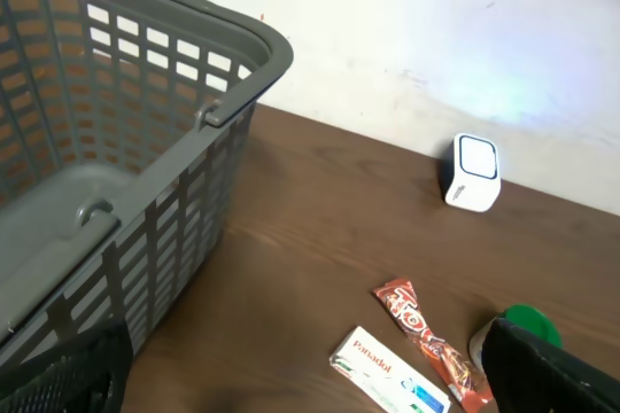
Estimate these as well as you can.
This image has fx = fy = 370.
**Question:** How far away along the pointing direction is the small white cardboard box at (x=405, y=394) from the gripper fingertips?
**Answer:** Moving straight along its axis, the tool tip reaches the level of the small white cardboard box at (x=405, y=394) after 19.5 centimeters.

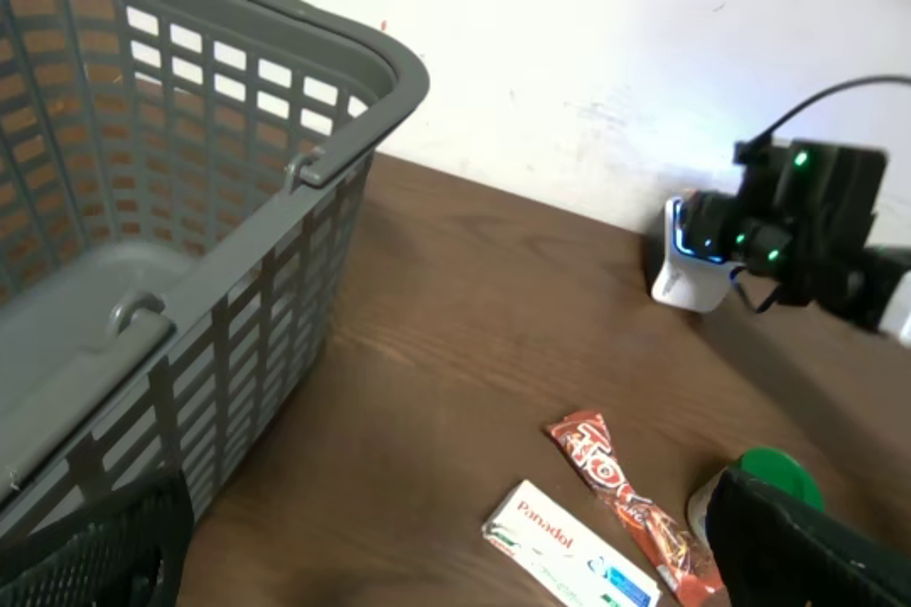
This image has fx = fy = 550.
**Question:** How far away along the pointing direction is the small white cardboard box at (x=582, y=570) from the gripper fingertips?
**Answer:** Moving straight along its axis, the tool tip reaches the level of the small white cardboard box at (x=582, y=570) after 19.9 centimeters.

